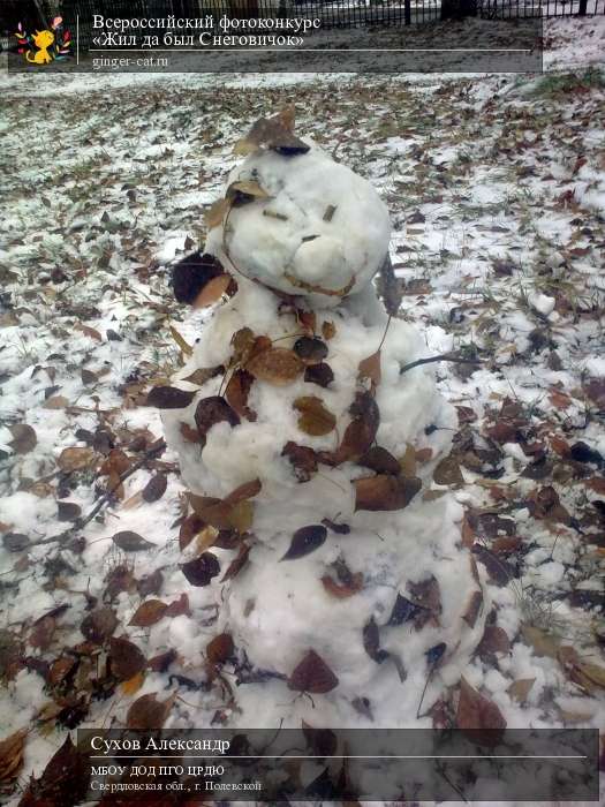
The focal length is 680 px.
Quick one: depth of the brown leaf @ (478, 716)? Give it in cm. 63.6 centimeters from the camera.
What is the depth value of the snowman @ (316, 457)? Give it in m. The camera is 0.539 meters from the snowman @ (316, 457).
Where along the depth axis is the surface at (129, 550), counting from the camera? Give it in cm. I'd say 84.5 centimeters.
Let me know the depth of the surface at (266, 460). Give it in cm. Looks like 53.7 centimeters.
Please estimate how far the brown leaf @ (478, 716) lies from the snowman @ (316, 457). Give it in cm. It's about 30.8 centimeters.
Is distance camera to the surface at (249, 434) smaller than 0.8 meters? Yes.
